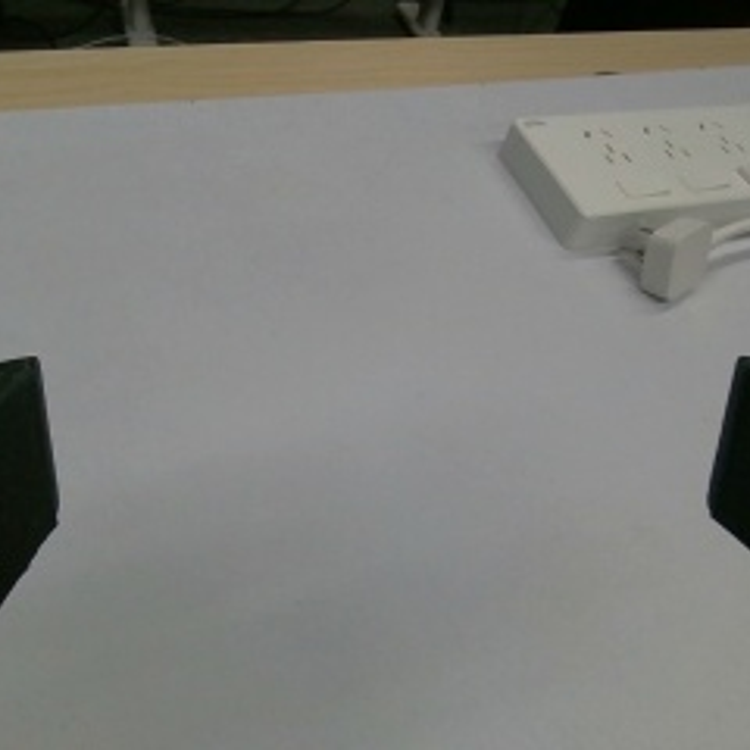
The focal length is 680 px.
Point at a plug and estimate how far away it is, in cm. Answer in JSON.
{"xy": [670, 251], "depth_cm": 33.7}
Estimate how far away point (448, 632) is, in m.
0.23
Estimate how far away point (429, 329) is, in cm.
31.7
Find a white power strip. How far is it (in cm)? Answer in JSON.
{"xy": [620, 173], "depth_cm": 37.7}
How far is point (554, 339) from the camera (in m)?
0.33
